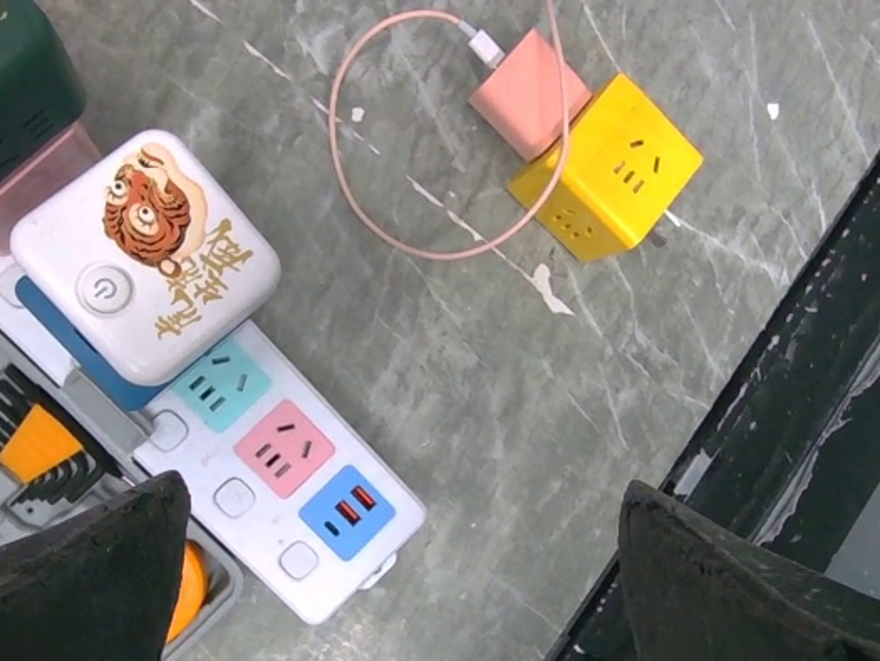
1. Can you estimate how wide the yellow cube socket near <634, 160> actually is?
Around 5.3cm across.
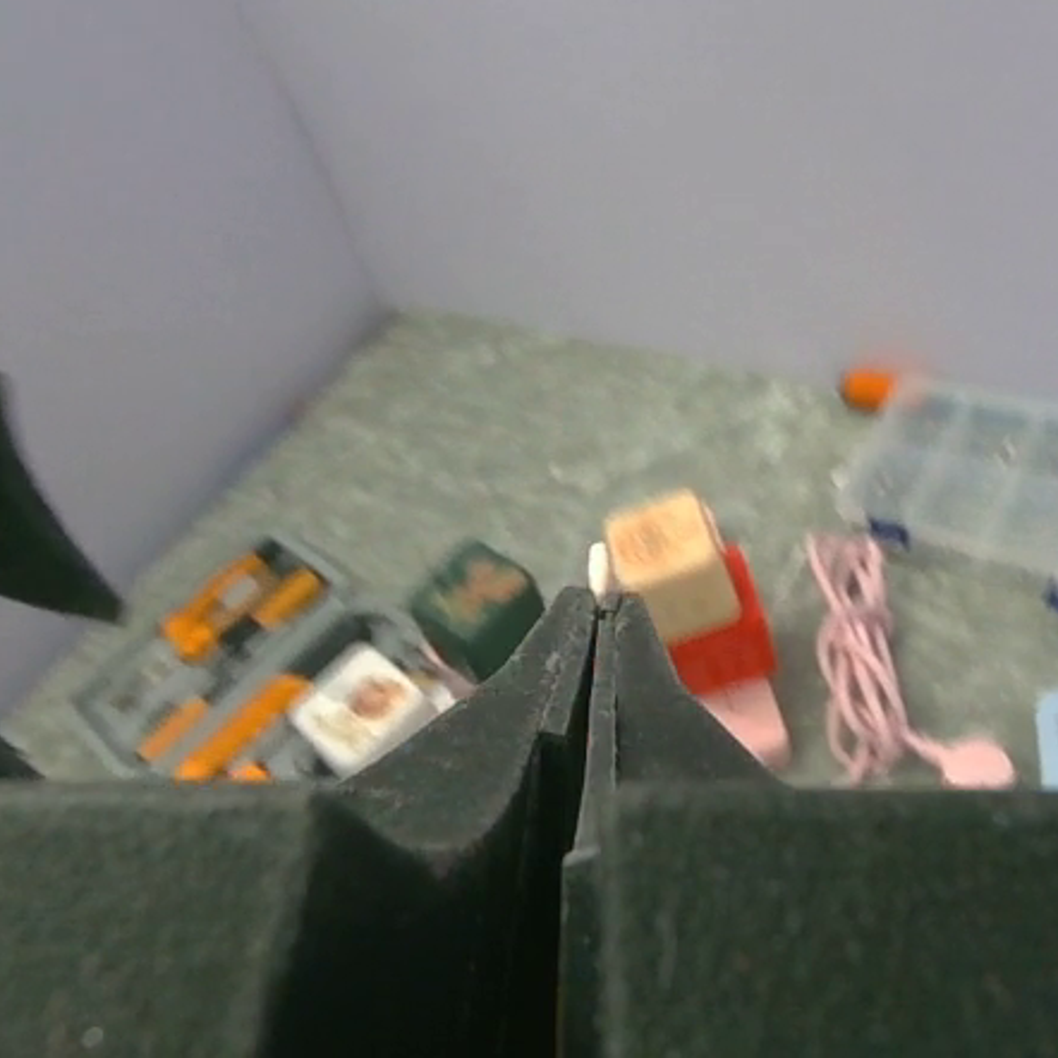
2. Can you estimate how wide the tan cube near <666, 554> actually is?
Around 5.6cm across.
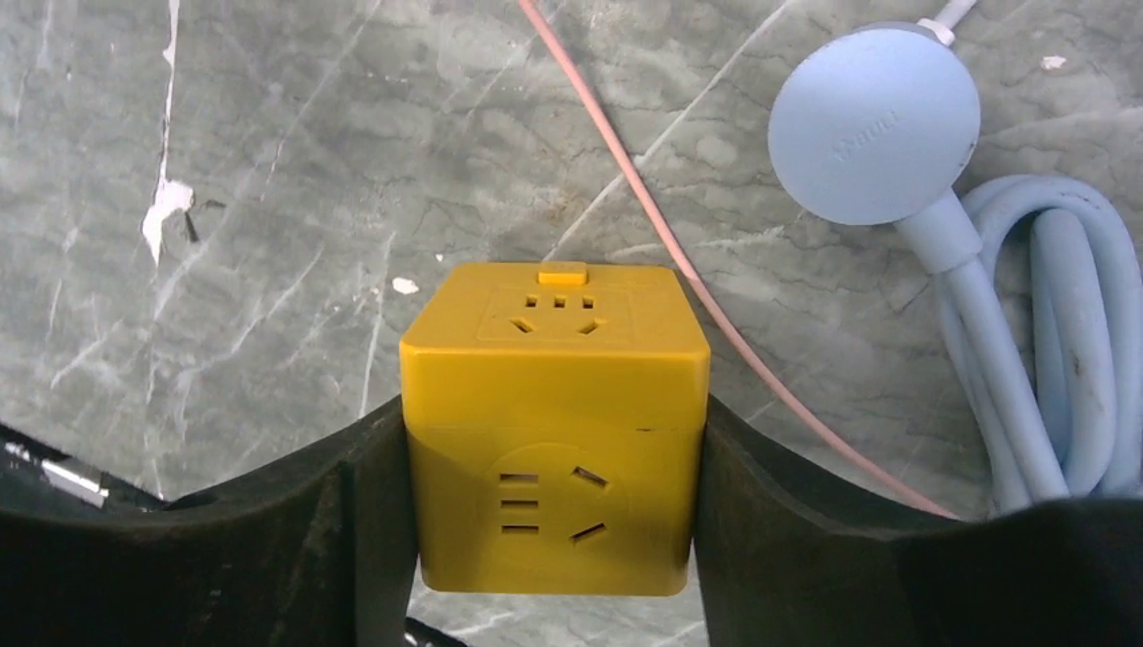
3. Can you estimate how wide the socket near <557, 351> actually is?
Around 5.5cm across.
